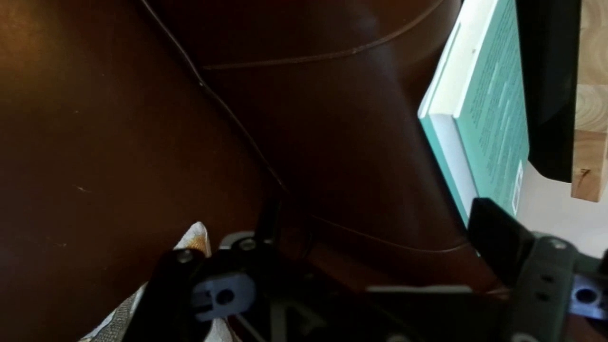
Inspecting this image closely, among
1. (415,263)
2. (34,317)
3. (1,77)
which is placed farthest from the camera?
(415,263)

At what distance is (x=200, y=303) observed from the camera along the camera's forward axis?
108mm

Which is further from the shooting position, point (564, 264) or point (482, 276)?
point (482, 276)

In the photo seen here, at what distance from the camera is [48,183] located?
0.812ft

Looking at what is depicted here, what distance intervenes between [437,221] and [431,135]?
16.3 centimetres

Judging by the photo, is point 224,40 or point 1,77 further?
point 224,40

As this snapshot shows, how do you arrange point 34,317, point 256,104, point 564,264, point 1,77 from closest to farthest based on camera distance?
point 564,264
point 1,77
point 34,317
point 256,104

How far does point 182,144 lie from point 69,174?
0.093m

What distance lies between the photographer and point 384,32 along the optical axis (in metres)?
0.230

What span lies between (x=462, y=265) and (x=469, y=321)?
1.264 ft

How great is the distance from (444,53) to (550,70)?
0.186 meters

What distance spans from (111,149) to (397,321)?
269 millimetres

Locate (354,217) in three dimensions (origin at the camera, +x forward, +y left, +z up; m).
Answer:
(0.431, -0.059, -0.056)

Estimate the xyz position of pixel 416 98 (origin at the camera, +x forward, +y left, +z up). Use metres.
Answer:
(0.263, -0.083, 0.056)

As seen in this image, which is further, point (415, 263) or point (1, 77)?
point (415, 263)

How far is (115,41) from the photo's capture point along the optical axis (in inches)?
10.73

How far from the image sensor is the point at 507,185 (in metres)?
0.340

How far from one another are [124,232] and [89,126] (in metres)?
0.089

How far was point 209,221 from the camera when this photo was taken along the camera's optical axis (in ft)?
1.144

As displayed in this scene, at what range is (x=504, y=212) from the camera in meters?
0.139

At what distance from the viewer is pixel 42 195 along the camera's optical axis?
24.6cm

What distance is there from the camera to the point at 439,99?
228 mm

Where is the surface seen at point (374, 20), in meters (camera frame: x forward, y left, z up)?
(0.225, -0.044, 0.098)
